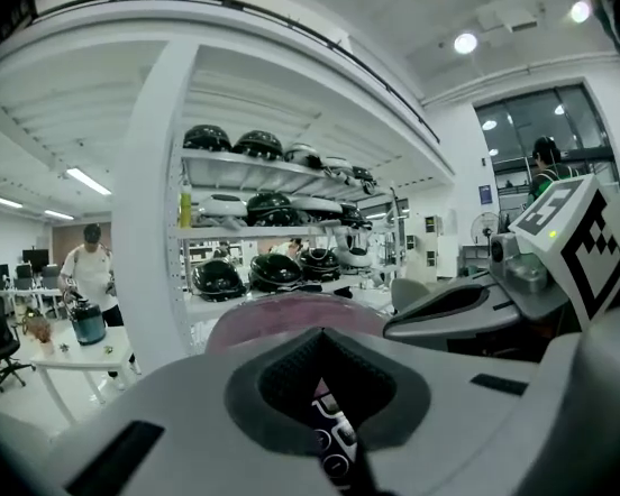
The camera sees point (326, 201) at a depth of 1.164m.
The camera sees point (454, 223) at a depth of 3.421m.
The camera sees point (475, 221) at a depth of 2.944m.
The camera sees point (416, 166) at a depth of 3.108m.
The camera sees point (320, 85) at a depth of 1.060m.
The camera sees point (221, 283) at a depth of 0.933m.
